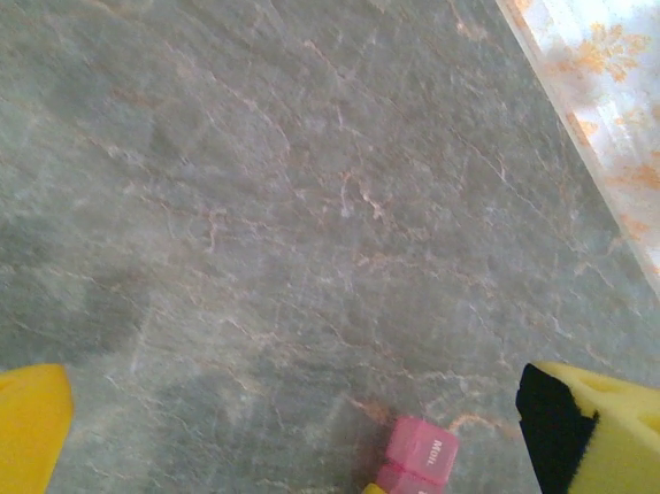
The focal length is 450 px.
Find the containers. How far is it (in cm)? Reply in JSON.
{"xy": [419, 455], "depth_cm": 26.3}
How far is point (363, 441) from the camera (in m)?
0.27
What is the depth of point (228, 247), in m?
0.23
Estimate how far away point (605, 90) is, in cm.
40.3
